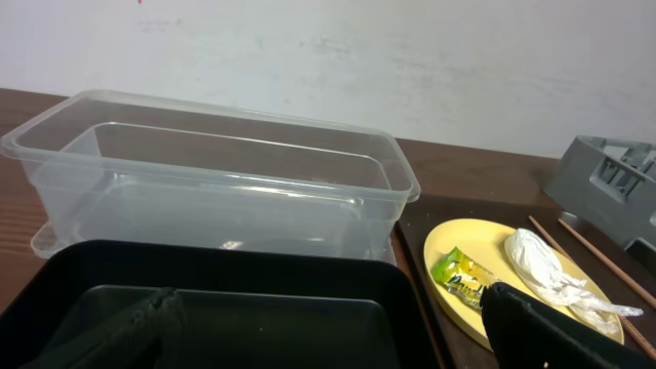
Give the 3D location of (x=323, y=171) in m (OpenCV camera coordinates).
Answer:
(-0.008, -0.016, 0.398)

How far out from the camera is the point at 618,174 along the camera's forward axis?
446 mm

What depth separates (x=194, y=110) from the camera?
356 millimetres

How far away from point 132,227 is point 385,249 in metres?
0.242

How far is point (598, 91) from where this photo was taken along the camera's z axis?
63.3 cm

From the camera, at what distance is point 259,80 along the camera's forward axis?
22.01 inches

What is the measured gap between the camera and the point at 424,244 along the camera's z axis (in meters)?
0.344

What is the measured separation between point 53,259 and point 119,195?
0.062m

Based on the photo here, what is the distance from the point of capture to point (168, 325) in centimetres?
8.9

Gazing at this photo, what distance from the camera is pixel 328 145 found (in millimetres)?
380

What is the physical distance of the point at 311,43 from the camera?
535 mm

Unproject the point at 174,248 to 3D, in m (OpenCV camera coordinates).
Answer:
(-0.120, 0.049, 0.255)

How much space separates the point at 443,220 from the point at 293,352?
26.1cm

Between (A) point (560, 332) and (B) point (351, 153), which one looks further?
(B) point (351, 153)

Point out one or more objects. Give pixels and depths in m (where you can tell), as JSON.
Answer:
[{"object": "black tray", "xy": [227, 297], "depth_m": 0.270}, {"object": "clear tub", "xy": [205, 185]}]

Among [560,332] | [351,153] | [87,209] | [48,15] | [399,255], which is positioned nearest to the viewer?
[560,332]

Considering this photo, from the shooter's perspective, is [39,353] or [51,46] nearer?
[39,353]

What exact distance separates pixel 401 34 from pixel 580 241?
15.78 inches
